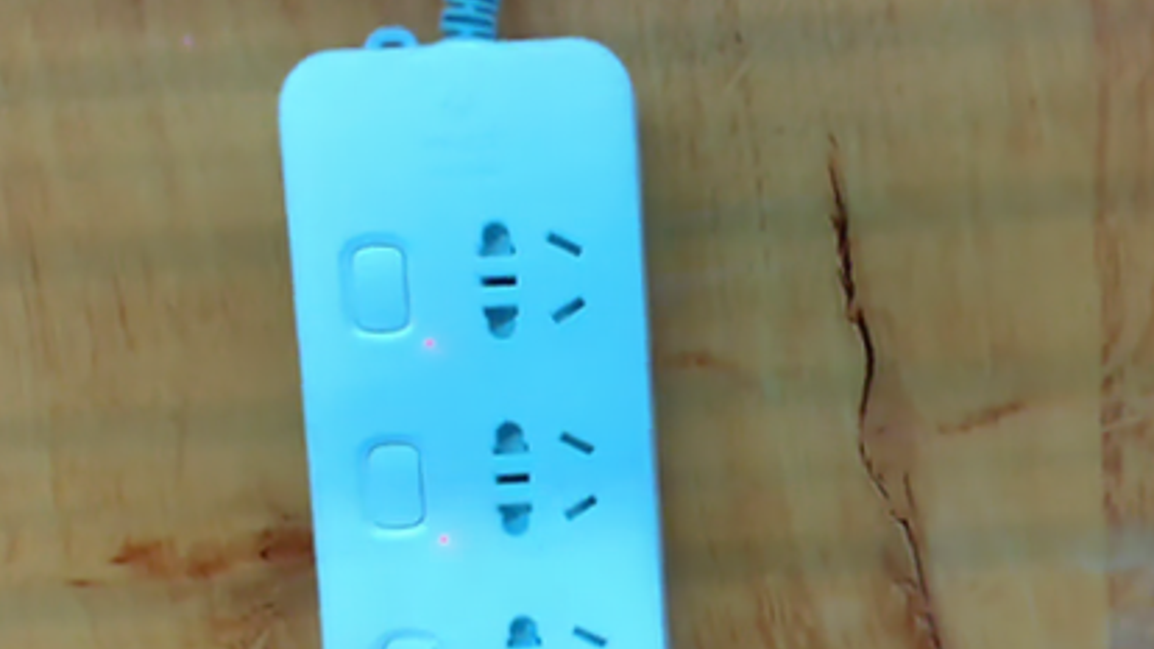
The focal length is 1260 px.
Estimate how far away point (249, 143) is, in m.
0.291
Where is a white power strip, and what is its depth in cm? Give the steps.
Position in the image: (458, 143)
Opposite edges: (306, 410), (651, 390)
Size in pixels = sqrt((651 - 306)^2 + (410 - 390)^2) = 346 px
Real size: about 7.3 cm
Depth = focal length * real size / size in pixels = 1260 * 7.3 / 346 = 26.6 cm
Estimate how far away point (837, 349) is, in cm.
29.4
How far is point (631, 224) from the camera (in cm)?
26.3
